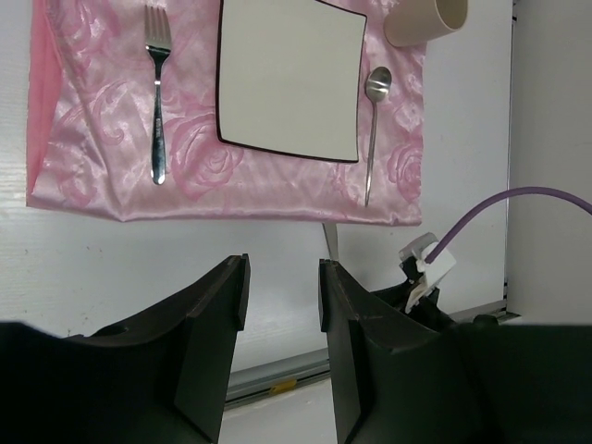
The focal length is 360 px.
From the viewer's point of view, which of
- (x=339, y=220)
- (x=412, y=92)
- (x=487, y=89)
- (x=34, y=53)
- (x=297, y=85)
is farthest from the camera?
(x=487, y=89)

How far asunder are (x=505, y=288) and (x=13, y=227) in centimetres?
91.4

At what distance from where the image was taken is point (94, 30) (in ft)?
1.174

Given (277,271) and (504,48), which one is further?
(504,48)

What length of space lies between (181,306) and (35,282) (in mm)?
341

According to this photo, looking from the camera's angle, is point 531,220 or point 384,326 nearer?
point 384,326

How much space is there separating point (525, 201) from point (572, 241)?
0.126 meters

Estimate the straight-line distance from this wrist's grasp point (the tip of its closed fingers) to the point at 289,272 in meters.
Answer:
0.358

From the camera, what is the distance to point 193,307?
3.63 inches

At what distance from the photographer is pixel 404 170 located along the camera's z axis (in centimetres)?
59.9

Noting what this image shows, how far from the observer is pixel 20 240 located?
340mm

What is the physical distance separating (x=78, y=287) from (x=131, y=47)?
25.4cm

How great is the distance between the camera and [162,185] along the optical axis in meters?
0.400

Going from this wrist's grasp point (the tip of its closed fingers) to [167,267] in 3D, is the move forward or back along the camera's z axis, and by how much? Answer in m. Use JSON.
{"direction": "forward", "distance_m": 0.266}

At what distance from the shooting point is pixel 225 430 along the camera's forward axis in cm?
45.8

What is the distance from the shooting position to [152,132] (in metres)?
0.395

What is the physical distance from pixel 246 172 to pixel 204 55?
0.143m

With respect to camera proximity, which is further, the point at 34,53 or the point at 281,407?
the point at 281,407

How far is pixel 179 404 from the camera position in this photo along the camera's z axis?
75mm

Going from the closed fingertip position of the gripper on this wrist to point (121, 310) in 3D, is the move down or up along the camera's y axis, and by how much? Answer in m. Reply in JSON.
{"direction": "down", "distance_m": 0.075}

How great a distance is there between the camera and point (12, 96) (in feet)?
1.084

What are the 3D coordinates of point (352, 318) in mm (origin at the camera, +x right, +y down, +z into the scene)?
(13, 22, 84)

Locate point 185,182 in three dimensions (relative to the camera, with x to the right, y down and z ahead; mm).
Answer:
(-125, -48, 411)

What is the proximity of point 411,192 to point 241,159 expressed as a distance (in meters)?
0.303

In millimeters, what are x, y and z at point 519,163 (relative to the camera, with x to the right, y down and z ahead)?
(514, -143, 829)

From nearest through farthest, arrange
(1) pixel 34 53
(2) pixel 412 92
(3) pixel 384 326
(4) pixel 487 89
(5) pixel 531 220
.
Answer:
1. (3) pixel 384 326
2. (1) pixel 34 53
3. (2) pixel 412 92
4. (4) pixel 487 89
5. (5) pixel 531 220

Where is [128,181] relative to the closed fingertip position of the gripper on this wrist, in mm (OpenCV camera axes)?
(-172, -63, 233)
